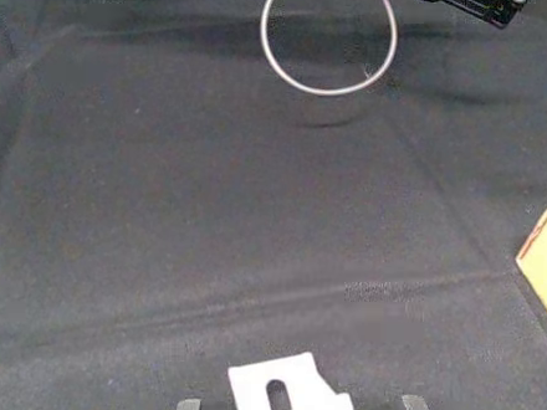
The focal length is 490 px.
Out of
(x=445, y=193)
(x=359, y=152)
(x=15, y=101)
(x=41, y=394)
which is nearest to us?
(x=41, y=394)

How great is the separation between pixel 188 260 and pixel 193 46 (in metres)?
0.204

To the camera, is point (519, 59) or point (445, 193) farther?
point (519, 59)

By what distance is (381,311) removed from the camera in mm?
230

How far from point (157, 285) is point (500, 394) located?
0.530ft

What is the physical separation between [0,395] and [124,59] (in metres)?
0.255

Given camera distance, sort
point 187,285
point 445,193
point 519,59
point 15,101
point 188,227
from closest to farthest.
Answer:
1. point 187,285
2. point 188,227
3. point 445,193
4. point 15,101
5. point 519,59

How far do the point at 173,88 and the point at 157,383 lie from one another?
21.3cm

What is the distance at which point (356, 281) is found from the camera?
24.1cm

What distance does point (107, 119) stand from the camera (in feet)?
1.045

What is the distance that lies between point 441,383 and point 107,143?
230 millimetres

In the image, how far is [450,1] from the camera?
27.0 cm

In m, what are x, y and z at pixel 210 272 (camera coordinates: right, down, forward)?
(-0.031, 0.034, 0.240)

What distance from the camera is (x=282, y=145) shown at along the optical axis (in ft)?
1.013

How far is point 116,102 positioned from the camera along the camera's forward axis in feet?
1.087

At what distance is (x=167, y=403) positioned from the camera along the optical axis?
0.194 metres

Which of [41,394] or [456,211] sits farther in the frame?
[456,211]

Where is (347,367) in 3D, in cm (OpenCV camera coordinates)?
(3.2, 7.1, 20.9)

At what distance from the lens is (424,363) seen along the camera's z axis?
21.2cm

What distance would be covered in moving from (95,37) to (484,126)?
0.963 feet

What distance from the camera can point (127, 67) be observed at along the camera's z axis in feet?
1.179

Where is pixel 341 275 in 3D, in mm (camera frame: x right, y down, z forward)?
(34, 35, 243)

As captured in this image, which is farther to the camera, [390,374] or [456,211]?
[456,211]
